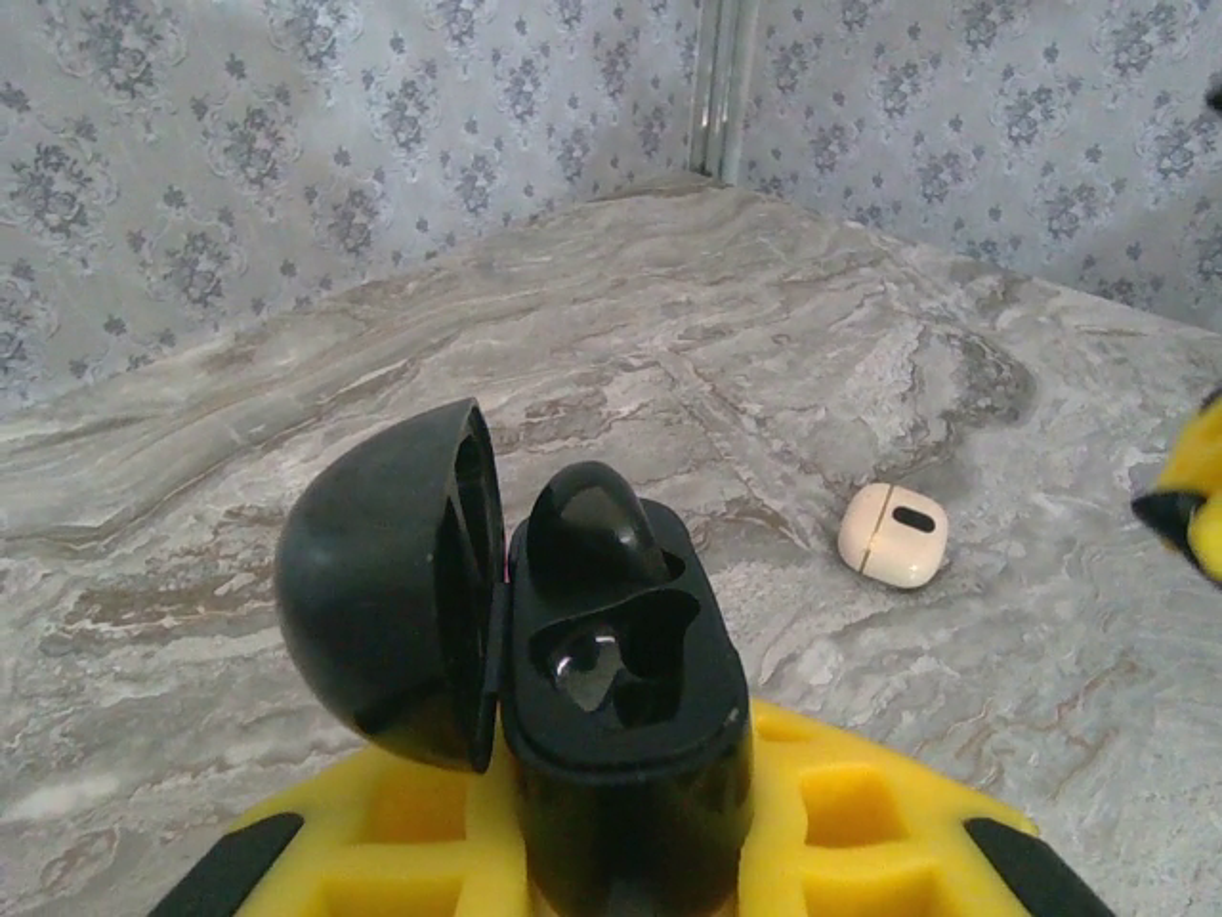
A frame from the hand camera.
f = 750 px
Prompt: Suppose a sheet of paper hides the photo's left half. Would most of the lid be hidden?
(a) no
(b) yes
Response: (b) yes

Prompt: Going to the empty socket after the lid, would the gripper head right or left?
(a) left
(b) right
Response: (b) right

